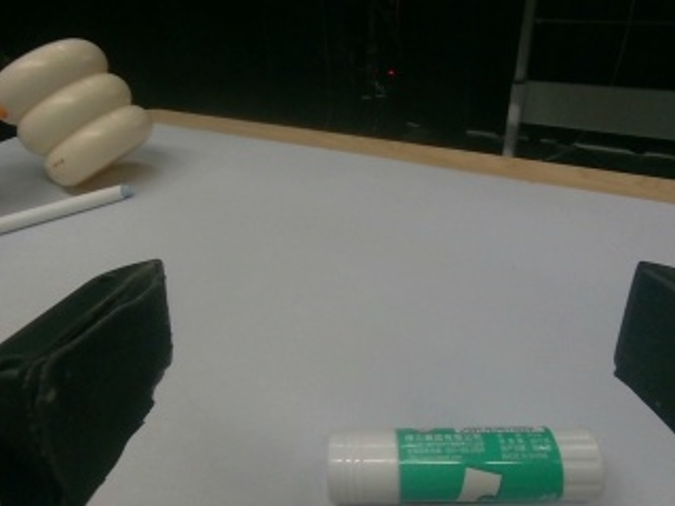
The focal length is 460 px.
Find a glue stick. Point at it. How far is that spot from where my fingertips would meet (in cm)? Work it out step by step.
Where the fingertips would meet: at (381, 279), depth ≈ 11.2 cm
Glue stick: at (477, 464), depth ≈ 16.0 cm
Ahead = object depth − fingertip depth = 16.0 − 11.2 = 4.8 cm
Right of the fingertips ≈ 3.8 cm
Down from the fingertips ≈ 6.8 cm
Total distance = √(ahead² + right² + down²) = √(4.8² + 3.8² + 6.8²) = 9.1 cm
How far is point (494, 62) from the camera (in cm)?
163.1
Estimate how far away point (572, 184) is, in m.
0.43
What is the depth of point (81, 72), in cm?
37.9
